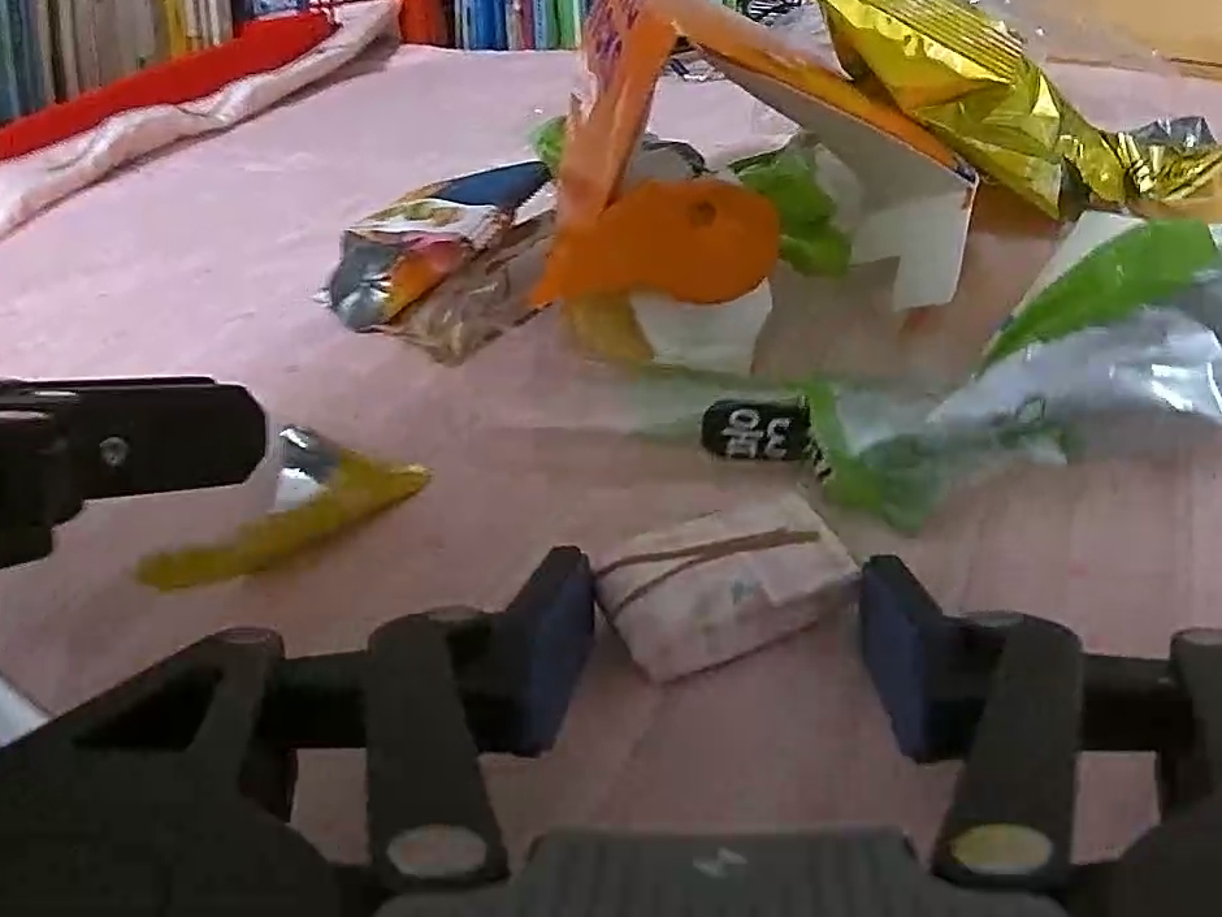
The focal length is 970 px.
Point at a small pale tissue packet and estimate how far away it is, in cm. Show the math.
Location: (722, 592)
Edge pixels: (705, 517), (755, 652)
Apparent size = √((755 − 705)² + (652 − 517)²) = 144 px
Real size ≈ 2.3 cm
Distance from the camera = focal length × real size / apparent size = 970 × 2.3 / 144 = 15.5 cm
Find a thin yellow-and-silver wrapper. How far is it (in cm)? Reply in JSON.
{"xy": [306, 507], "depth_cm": 19.2}
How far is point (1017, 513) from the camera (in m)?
0.188
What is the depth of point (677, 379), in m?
0.230
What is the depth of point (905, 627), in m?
0.103
